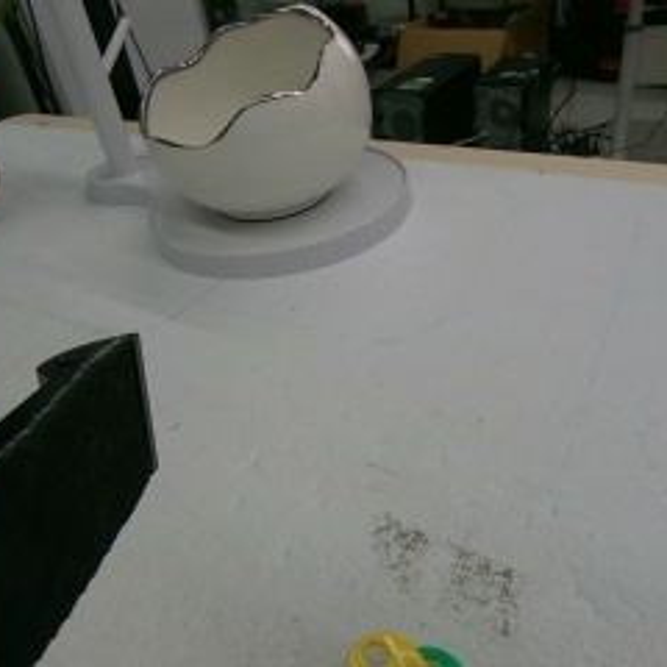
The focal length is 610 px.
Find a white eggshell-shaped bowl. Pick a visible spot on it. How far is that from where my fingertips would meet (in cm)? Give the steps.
Where the fingertips would meet: at (419, 368), depth ≈ 11.2 cm
White eggshell-shaped bowl: at (257, 118), depth ≈ 29.5 cm
Forward = object depth - fingertip depth = 29.5 - 11.2 = 18.3 cm
Right of the fingertips ≈ -6.5 cm
Down from the fingertips ≈ -11.2 cm
Total distance = sqrt(forward^2 + right^2 + down^2) = sqrt(18.3^2 + (-6.5)^2 + (-11.2)^2) = 22.4 cm
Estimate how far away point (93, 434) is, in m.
0.075
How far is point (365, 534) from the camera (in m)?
0.198
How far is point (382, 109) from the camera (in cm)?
166.6
